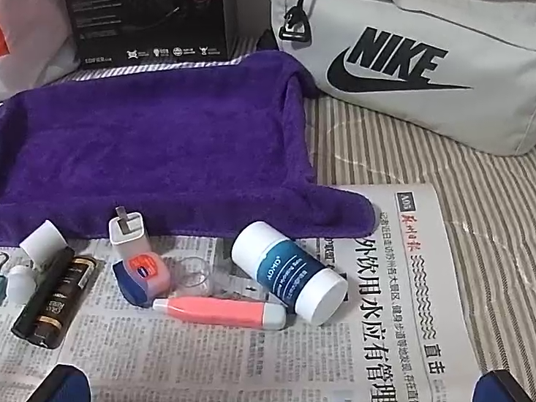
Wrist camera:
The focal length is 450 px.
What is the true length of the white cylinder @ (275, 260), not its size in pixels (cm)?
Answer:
8.1 cm
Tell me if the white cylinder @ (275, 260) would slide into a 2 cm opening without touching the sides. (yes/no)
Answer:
No
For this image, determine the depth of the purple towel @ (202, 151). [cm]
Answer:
40.9 cm
